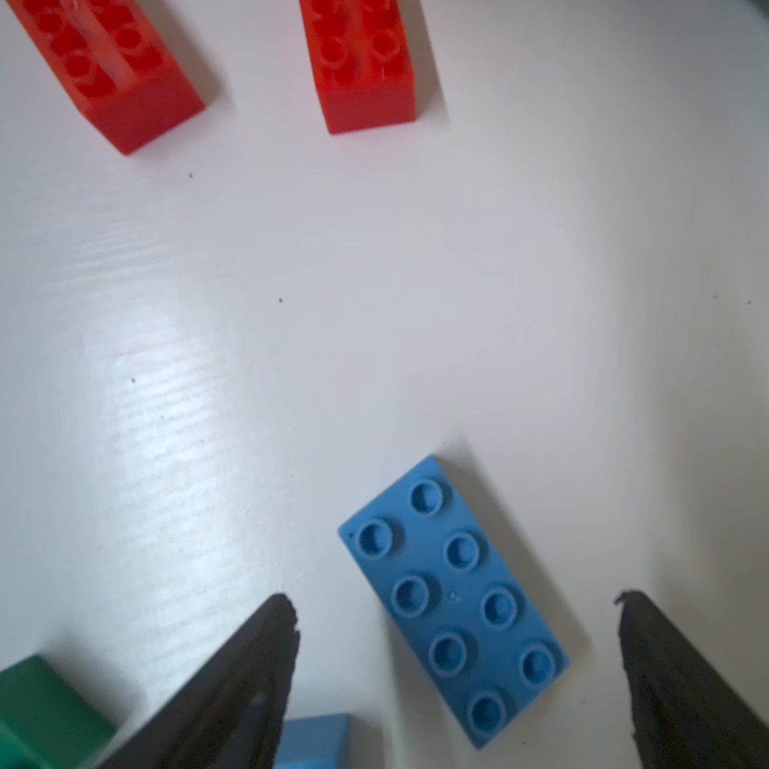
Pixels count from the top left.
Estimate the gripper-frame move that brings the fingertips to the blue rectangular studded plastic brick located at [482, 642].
Right by 0.9 cm, down by 2.2 cm, forward by 1.1 cm.
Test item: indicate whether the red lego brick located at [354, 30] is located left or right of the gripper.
left
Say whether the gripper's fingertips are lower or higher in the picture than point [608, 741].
Higher.
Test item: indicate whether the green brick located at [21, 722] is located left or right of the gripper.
left
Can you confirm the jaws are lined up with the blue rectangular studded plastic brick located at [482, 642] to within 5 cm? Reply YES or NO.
YES.
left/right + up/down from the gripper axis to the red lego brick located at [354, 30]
Left by 3.3 cm, up by 12.0 cm.
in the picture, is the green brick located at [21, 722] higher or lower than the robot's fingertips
Lower.
